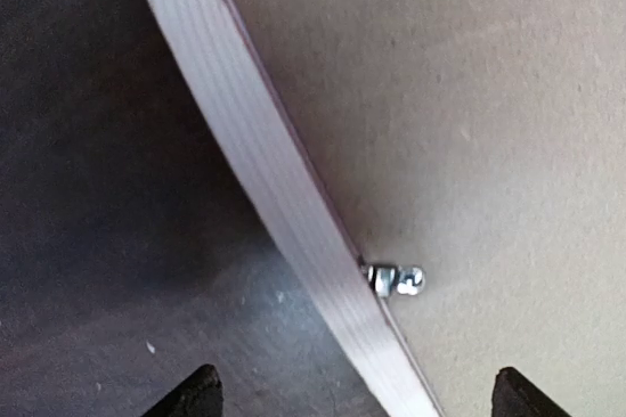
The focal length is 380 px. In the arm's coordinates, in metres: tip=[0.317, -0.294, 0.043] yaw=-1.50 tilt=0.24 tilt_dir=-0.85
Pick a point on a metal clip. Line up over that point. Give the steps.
Metal clip: pixel (396, 279)
Spot straight below the gripper: (348, 356)
Error right in the image ~ 0.017 m
Error up in the image ~ 0.021 m
Image right, in the arm's axes = (cos(yaw), sin(yaw)) = (cos(-1.50), sin(-1.50)) = (0.071, -0.997)
Image up, in the arm's axes = (-sin(yaw), cos(yaw)) = (0.997, 0.071)
Move = error right * image right + error up * image up = 0.017 * (0.071, -0.997) + 0.021 * (0.997, 0.071) = (0.022, -0.015) m
Goal = tip + move = (0.317, -0.294) + (0.022, -0.015) = (0.339, -0.309) m
Distance to move = sqrt(0.022**2 + (-0.015)**2) = 0.027 m
Lined up before moving (within 0.02 m)? 0.027 >= 0.02, so no
